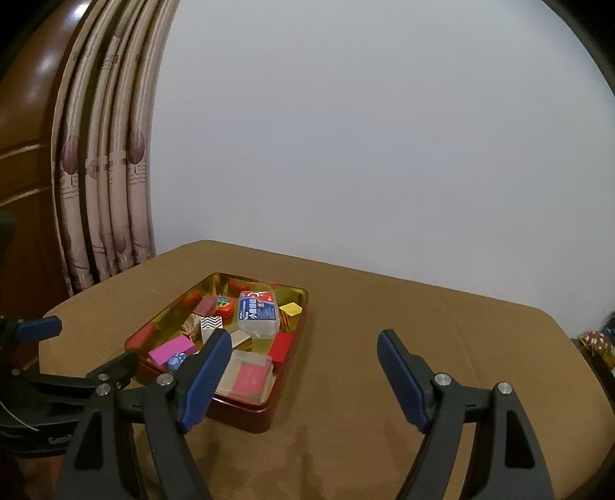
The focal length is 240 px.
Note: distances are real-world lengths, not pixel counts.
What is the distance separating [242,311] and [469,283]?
57.6 centimetres

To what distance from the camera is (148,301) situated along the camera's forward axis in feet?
1.169

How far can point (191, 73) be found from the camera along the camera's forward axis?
0.542 meters

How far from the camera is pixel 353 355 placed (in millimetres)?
310

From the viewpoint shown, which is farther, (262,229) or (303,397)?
(262,229)

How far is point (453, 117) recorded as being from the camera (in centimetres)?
40.3

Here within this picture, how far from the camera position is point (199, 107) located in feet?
1.906

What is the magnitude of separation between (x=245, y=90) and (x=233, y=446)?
29.51 inches

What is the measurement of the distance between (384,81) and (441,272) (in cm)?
50.4

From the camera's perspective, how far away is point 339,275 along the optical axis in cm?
57.1

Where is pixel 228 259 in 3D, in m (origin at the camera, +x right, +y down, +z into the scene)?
(-0.191, 0.000, 0.593)

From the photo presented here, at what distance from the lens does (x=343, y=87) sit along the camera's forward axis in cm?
45.9

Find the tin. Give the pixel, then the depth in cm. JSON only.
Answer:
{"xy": [246, 414], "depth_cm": 17.6}

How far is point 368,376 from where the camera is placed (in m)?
0.272

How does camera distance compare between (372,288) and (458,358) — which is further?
(372,288)

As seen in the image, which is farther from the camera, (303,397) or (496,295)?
(496,295)

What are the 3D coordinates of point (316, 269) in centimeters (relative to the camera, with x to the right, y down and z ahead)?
(3.3, 2.7, 59.2)

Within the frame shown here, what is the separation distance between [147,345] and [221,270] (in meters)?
0.280
